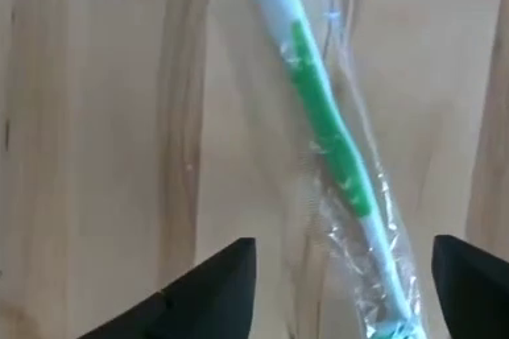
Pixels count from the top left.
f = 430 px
Quick check: fingertips to the toothbrush at <398, 338>, along the approach axis, how far?

1.3 cm

What left/right and up/down correction puts the toothbrush at <398, 338> dead ahead of the jaws?

1.7 cm to the right; 4.0 cm down

